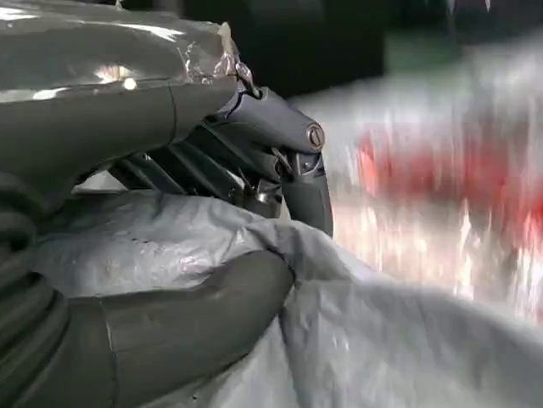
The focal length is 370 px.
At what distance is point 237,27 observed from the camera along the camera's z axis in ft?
0.795

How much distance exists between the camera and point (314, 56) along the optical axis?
10.03 inches

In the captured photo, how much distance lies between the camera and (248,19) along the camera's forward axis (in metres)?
0.240

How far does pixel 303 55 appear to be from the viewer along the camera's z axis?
0.833 ft

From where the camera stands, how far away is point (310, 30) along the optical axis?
0.803 ft

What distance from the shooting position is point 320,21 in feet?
0.793

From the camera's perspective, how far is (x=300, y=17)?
9.44 inches

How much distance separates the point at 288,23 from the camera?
242 mm
